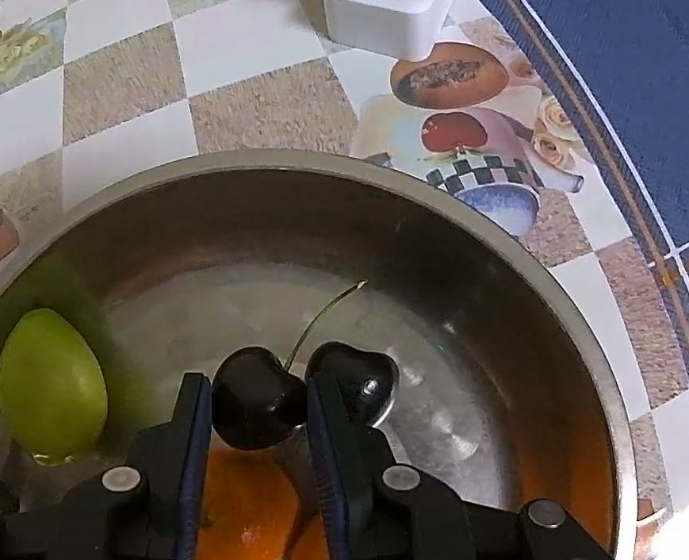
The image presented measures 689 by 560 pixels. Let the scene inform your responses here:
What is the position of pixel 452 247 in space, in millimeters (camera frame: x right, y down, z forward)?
(32, -9, 142)

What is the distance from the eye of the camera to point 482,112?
18.6 centimetres

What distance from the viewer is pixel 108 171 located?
18.9cm

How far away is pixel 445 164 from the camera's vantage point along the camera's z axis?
0.588ft

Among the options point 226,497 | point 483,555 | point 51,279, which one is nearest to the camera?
point 483,555

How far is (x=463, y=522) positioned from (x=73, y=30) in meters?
0.297

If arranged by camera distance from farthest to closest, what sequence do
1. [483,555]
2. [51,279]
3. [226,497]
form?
1. [51,279]
2. [226,497]
3. [483,555]

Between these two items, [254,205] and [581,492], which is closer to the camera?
[581,492]

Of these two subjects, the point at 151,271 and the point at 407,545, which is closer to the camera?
the point at 407,545

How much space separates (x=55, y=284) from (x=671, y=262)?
9.12 inches

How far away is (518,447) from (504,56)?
0.161 meters

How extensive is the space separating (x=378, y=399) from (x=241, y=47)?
0.170 metres

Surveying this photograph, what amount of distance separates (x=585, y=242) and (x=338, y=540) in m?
0.140

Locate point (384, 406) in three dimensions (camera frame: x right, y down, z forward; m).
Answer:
(0.012, 0.036, 0.137)

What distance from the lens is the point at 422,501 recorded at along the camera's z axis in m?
0.075

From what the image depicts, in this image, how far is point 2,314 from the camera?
0.463ft

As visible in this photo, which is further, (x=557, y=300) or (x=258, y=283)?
(x=258, y=283)

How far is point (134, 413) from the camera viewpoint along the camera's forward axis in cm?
15.5

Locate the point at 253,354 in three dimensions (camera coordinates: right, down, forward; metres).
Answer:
(-0.024, 0.020, 0.126)

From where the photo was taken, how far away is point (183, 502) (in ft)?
0.237

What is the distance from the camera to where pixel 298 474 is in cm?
14.6

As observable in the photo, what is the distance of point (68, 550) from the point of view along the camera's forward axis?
5.4 centimetres

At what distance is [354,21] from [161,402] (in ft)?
0.562
